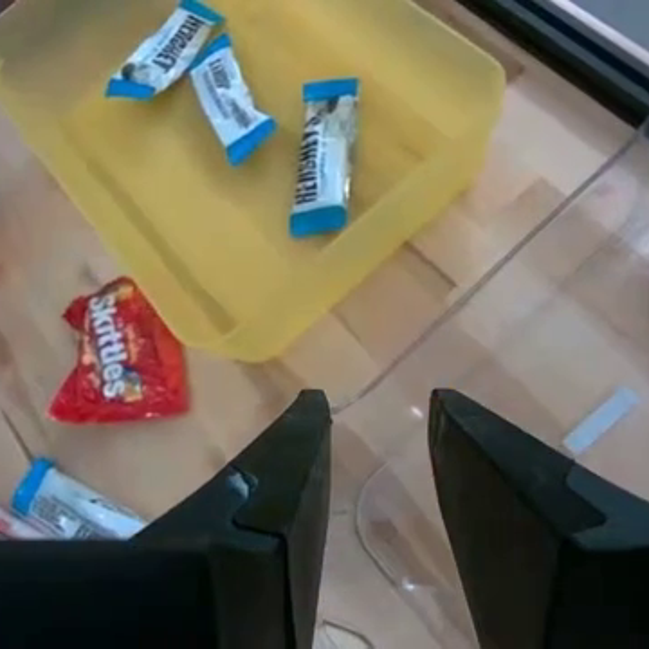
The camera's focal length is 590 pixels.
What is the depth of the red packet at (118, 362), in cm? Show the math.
Physical span ≈ 7.9 cm
Opposite edges: (118, 278), (118, 422)
Span in pixels = 422 - 278 = 144 px
Distance = focal length * physical span / span in pixels = 590 * 7.9 / 144 = 32.4 cm
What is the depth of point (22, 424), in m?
0.322
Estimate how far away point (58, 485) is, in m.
0.294
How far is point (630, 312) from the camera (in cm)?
27.8
